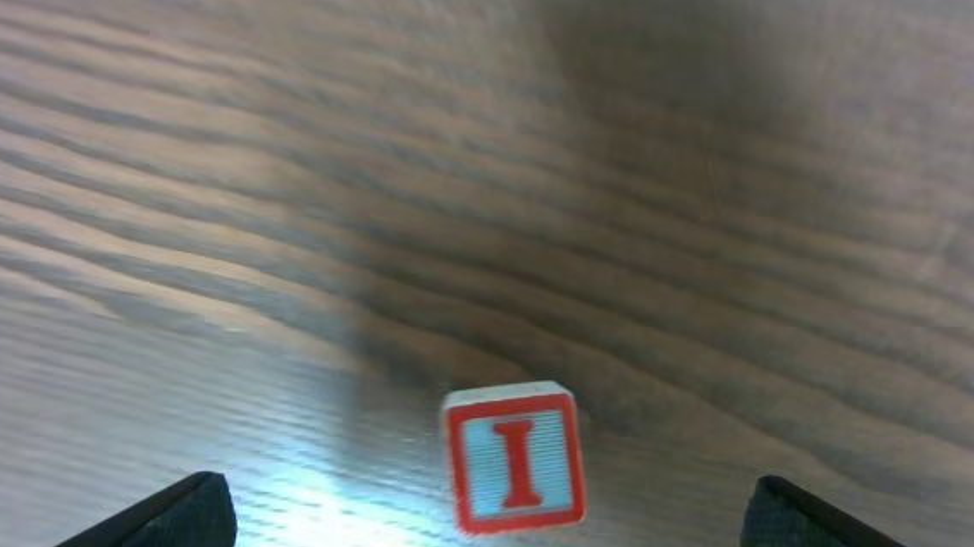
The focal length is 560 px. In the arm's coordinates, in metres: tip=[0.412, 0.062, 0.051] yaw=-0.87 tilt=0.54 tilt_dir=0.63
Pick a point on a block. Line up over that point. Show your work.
Block: pixel (517, 468)
Spot straight below the gripper: (474, 468)
Error right in the picture ≈ 0.009 m
Error up in the picture ≈ 0.000 m
Picture right, in the arm's axes = (cos(yaw), sin(yaw)) = (cos(-0.87), sin(-0.87)) = (0.645, -0.764)
Picture up, in the arm's axes = (-sin(yaw), cos(yaw)) = (0.764, 0.645)
Move = error right · picture right + error up · picture up = 0.009 · (0.645, -0.764) + 0.000 · (0.764, 0.645) = (0.006, -0.007) m
Target = tip + move = (0.412, 0.062) + (0.006, -0.007) = (0.418, 0.055) m
Distance to move = √(0.006² + (-0.007)²) = 0.009 m
Lined up already (within 0.02 m)? 0.009 < 0.02, so yes
